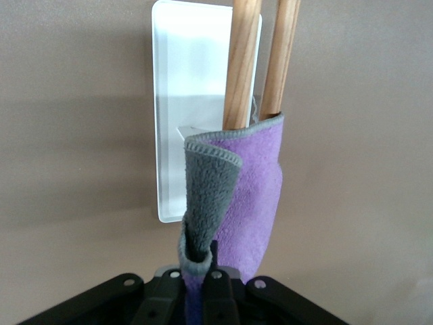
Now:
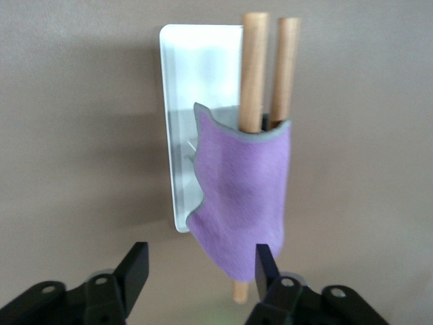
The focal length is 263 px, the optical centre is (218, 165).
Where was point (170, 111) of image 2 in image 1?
[159, 96]
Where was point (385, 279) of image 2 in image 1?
[371, 283]
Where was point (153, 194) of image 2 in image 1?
[137, 181]
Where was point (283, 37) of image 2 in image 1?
[280, 21]
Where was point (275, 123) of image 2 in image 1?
[266, 115]
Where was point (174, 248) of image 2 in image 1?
[157, 238]
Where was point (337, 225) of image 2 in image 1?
[327, 226]
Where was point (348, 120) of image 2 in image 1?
[346, 120]
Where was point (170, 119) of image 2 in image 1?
[159, 105]
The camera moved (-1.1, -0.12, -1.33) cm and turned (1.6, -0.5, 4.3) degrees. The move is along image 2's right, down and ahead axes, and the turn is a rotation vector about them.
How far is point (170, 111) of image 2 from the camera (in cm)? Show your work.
Same point in image 1: (159, 96)
Lens distortion: small
Corrected for the turn = (159, 96) rotated by (-1.6, 0.5, -4.3) degrees = (157, 108)
Disparity in x = 157 − 170 = -13 px
Pixels from centre = 157 − 218 = -61 px
Depth = (focal length × move right − pixels from centre × move ahead) / disparity = (263 × (-1.1) − (-61) × (-1.33)) / (-13) = (-289.3 − 81.13) / (-13) = -370.43 / (-13) = 28.5 cm
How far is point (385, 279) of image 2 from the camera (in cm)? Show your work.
Same point in image 1: (371, 283)
Lens distortion: small
Corrected for the turn = (371, 283) rotated by (-1.6, 0.5, -4.3) degrees = (385, 280)
Disparity in y = 280 − 279 = 1 px, too small to triangulate
Estimated depth ≈ 60.0 cm
